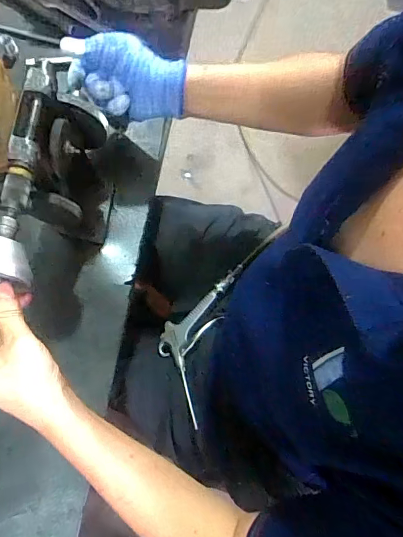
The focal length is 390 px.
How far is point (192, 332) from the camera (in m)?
0.585
